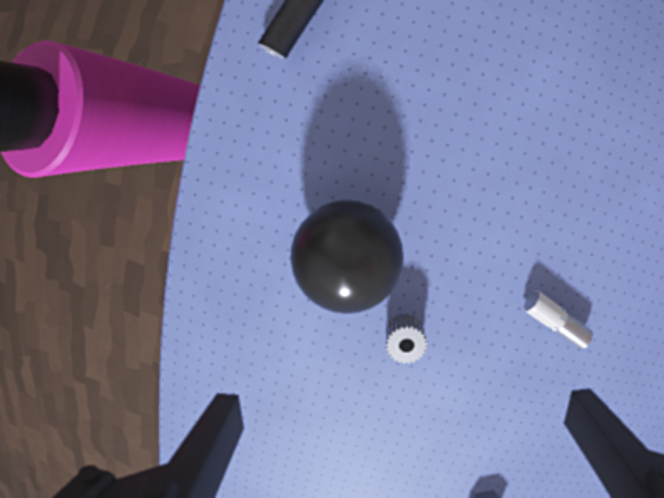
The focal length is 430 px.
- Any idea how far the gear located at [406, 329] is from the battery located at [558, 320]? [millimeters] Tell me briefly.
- 92 millimeters or so.
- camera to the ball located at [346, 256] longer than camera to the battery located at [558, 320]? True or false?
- False
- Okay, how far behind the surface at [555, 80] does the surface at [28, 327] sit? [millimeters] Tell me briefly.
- Just about 852 millimeters.
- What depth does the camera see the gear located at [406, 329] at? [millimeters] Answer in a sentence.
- I'd estimate 227 millimeters.
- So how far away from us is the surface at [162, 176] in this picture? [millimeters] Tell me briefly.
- Around 906 millimeters.
